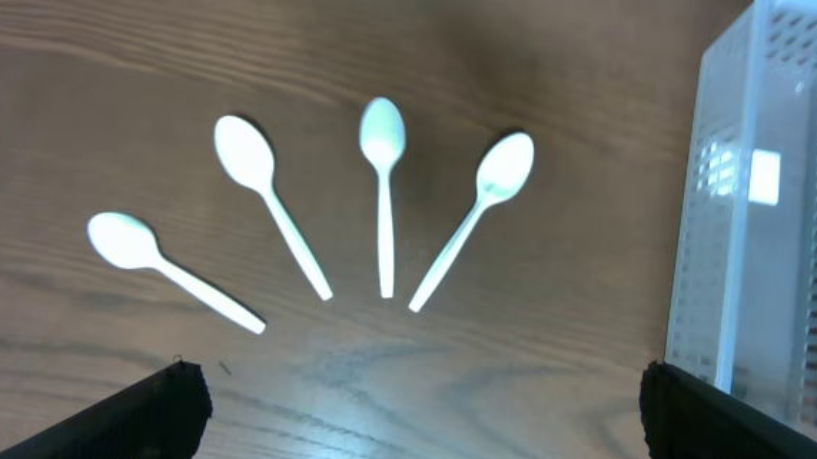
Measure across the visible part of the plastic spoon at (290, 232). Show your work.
Real span ≈ 16.8 cm
Endpoints: (224, 117), (327, 297)
Span in pixels = √((327 - 224)² + (297 - 117)²) = 207 px
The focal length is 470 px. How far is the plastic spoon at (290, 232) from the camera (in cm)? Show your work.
Depth = focal length × real span / span in pixels = 470 × 16.8 / 207 = 38.1 cm
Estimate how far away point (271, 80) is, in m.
0.397
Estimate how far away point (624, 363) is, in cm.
36.8
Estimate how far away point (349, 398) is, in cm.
35.9
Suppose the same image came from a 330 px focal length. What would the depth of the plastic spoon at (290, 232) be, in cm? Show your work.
Depth = focal length × real span / span in pixels = 330 × 16.8 / 207 = 26.8 cm
